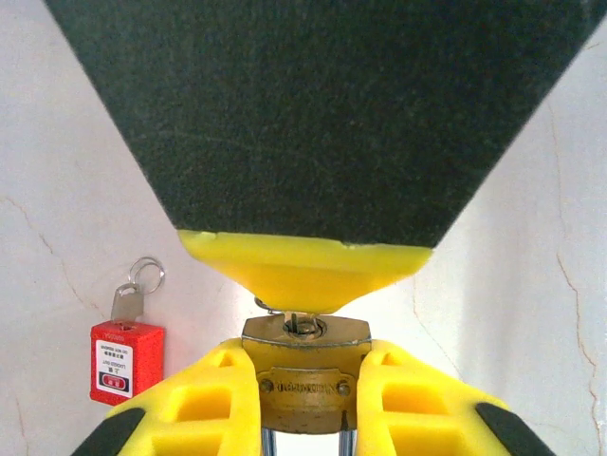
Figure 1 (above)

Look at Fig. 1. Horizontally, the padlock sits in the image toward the left.
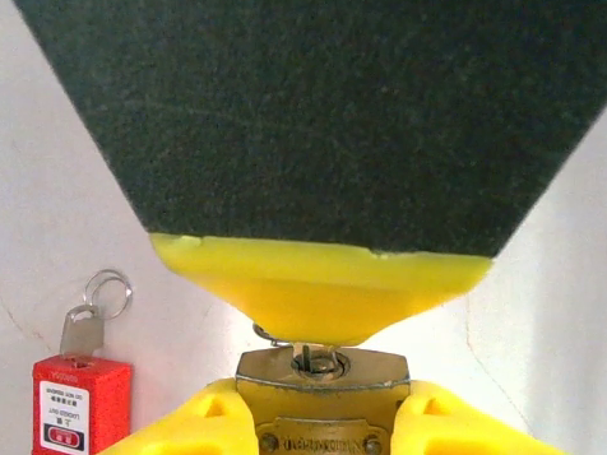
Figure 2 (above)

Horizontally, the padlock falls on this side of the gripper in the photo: left
